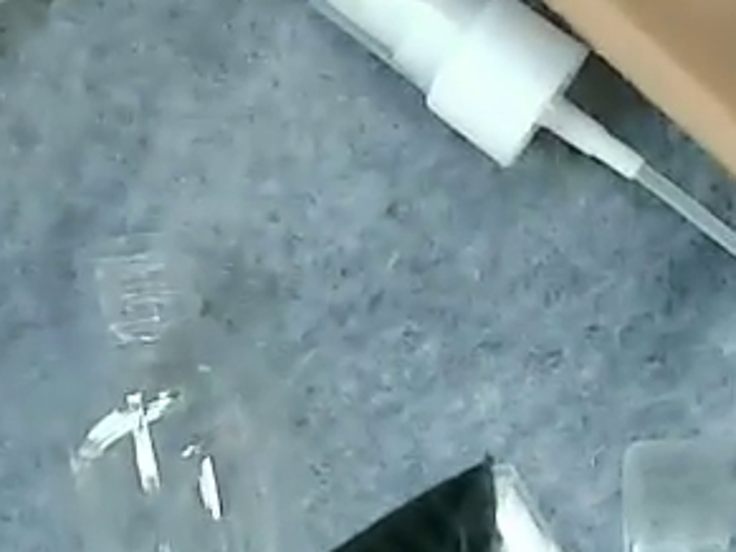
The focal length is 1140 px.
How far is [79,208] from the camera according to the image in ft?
0.689

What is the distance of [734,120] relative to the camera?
145 mm

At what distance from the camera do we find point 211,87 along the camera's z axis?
199 mm

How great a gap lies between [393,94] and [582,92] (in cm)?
3.2

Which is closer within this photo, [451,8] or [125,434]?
[451,8]

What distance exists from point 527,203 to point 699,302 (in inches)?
1.38

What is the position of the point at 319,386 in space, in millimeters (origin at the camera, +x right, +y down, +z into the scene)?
(-9, 20, 213)

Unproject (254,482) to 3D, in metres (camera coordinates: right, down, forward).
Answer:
(-0.021, 0.039, 0.221)

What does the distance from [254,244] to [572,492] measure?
74mm

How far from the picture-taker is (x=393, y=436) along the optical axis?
0.700 ft

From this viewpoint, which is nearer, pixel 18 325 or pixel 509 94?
pixel 509 94

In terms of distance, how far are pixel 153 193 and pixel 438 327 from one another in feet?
0.180

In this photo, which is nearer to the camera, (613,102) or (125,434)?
(613,102)

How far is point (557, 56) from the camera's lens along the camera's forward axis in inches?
6.76

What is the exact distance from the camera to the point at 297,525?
0.222 meters

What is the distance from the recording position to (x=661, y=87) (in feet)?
0.483

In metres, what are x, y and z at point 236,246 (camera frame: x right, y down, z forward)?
(-0.023, -0.005, 0.207)

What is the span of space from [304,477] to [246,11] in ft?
0.280

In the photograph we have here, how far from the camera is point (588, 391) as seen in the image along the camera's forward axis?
0.204m

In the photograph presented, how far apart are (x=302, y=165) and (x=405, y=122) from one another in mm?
20

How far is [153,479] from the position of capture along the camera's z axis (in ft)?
0.737
